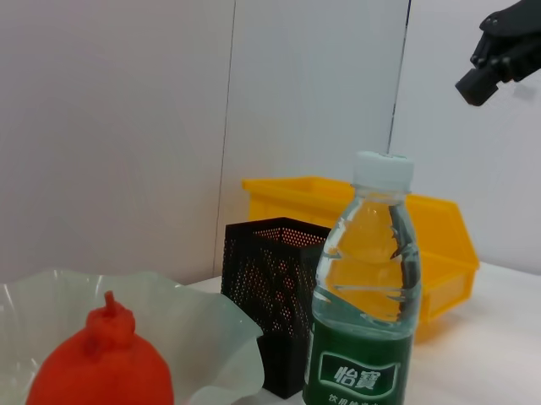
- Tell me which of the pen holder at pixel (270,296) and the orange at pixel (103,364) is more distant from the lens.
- The pen holder is deeper.
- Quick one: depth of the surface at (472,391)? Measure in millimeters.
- Roughly 398 millimeters.
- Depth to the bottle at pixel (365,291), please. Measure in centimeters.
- Maybe 24 centimeters.
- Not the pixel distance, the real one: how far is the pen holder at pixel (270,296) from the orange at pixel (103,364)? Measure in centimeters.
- approx 12 centimeters
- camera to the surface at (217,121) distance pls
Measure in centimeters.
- About 57 centimeters.
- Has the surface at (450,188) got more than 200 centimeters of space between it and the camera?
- no
